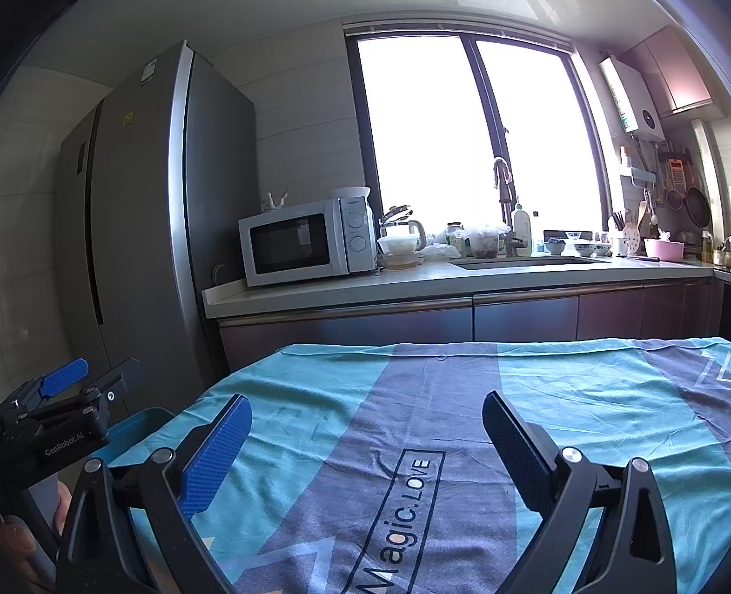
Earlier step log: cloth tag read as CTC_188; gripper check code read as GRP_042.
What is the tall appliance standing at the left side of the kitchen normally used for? Keeping food cold
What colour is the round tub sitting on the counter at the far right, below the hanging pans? Pink
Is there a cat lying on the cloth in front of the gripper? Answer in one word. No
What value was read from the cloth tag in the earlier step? The cloth tag was read as CTC_188.
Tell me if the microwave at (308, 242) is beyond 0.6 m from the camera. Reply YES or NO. YES
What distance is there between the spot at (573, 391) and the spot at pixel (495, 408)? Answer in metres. The 3D distance between the spot at (573, 391) and the spot at pixel (495, 408) comes to 0.275 m.
